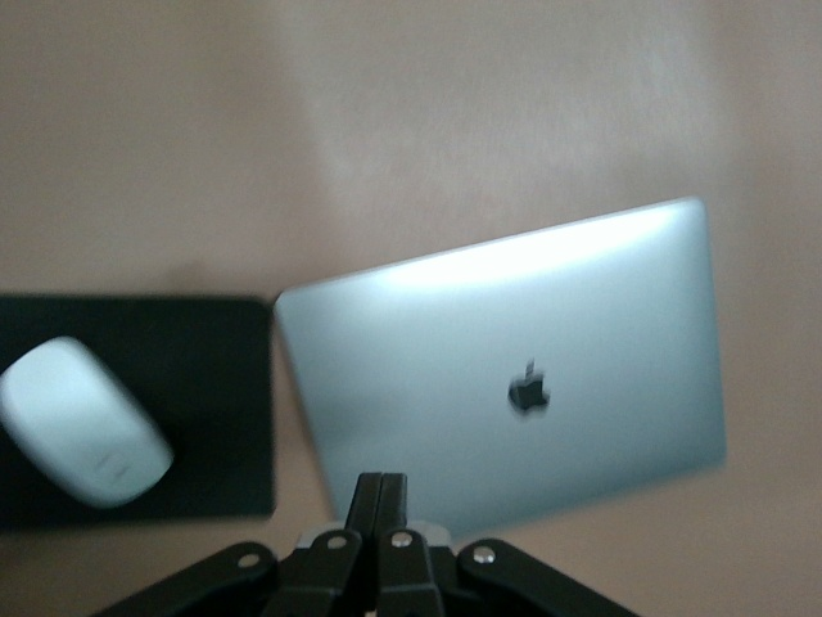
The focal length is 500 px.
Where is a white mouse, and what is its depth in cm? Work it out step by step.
Pixel: (84, 437)
Edges: (19, 359), (140, 495)
Size in the image = √((140 − 19)² + (495 − 359)²) = 182 px
Actual size ≈ 11.2 cm
Depth = focal length × actual size / size in the image = 500 × 11.2 / 182 = 30.8 cm
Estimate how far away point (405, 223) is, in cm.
32.8
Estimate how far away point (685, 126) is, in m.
0.342
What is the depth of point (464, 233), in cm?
33.4
